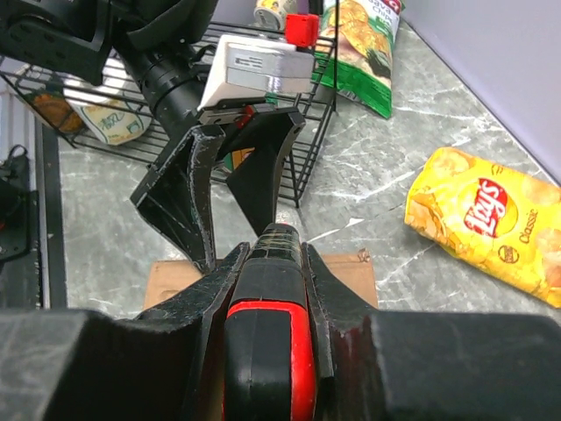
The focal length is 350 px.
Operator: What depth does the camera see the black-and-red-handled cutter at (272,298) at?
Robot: 8.6 centimeters
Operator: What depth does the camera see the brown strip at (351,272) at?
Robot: 26.8 centimeters
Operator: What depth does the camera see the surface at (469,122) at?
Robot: 55.2 centimeters
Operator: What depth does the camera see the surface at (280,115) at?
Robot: 27.7 centimeters
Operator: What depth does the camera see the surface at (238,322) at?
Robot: 7.7 centimeters
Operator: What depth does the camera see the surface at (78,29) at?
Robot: 23.7 centimeters
